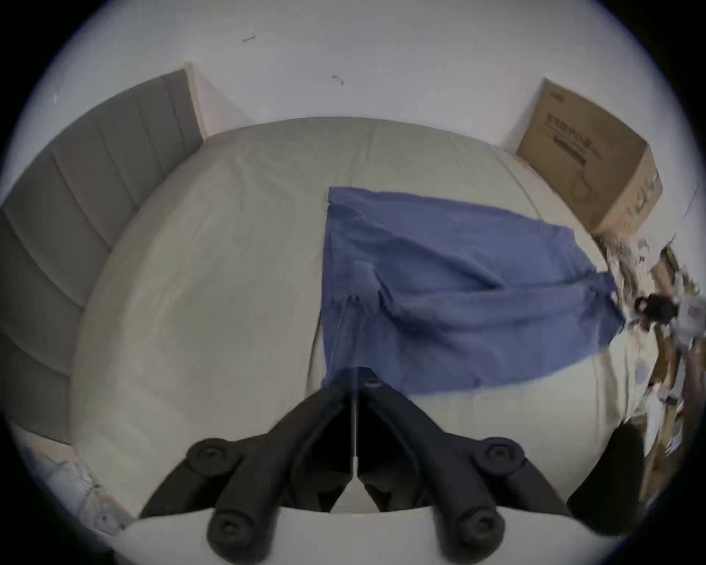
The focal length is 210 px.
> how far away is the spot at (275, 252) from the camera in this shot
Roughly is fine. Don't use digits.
Eleven inches.
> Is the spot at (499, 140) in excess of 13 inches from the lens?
Yes.
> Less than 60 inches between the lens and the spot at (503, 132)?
Yes.
